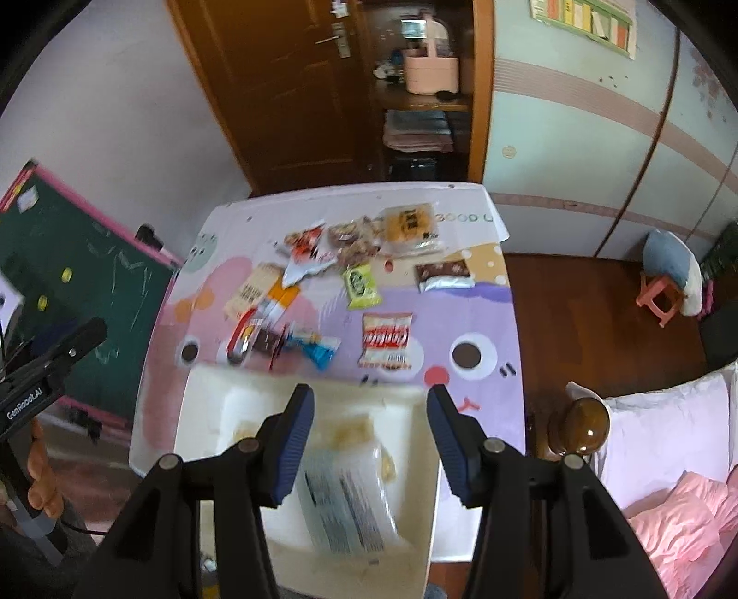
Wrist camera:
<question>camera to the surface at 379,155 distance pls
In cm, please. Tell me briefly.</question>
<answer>The camera is separated from the surface at 379,155 by 138.5 cm.</answer>
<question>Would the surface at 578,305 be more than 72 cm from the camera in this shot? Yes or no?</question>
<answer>yes</answer>
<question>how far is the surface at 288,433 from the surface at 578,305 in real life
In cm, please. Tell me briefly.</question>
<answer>From the surface at 578,305 to the surface at 288,433 it is 139.9 cm.</answer>
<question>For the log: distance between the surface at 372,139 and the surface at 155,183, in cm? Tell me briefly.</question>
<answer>The distance from the surface at 372,139 to the surface at 155,183 is 110.6 cm.</answer>
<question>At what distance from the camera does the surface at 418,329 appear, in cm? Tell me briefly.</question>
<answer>In this image, the depth of the surface at 418,329 is roughly 38.9 cm.</answer>
